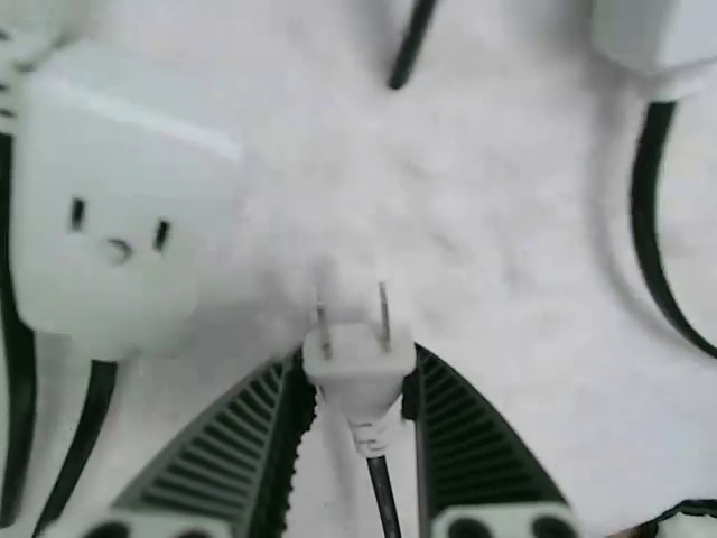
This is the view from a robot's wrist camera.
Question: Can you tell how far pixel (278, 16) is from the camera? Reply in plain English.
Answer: The estimated depth of pixel (278, 16) from the camera is 81 mm.

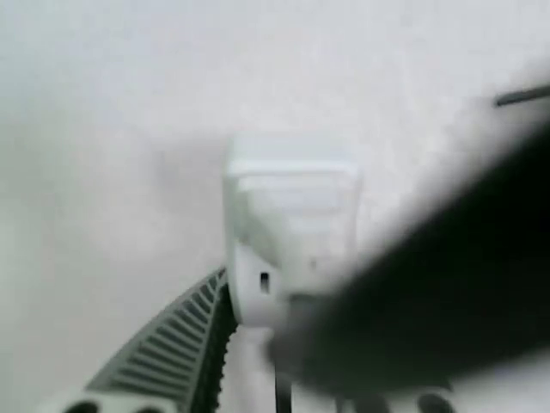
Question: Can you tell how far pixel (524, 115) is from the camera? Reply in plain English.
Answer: The estimated depth of pixel (524, 115) from the camera is 123 mm.

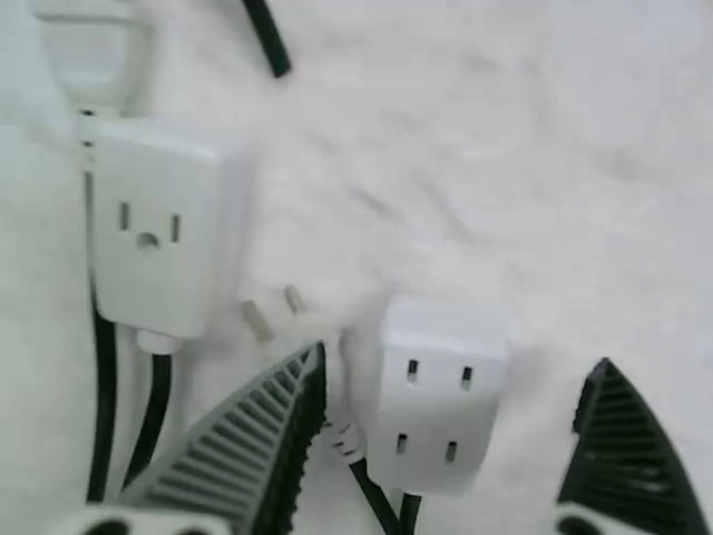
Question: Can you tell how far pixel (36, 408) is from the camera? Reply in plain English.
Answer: The estimated depth of pixel (36, 408) from the camera is 160 mm.

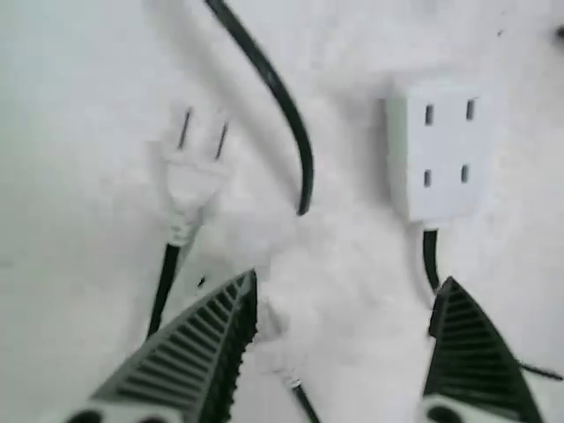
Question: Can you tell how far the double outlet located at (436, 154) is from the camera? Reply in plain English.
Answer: The estimated depth of the double outlet located at (436, 154) from the camera is 126 mm.

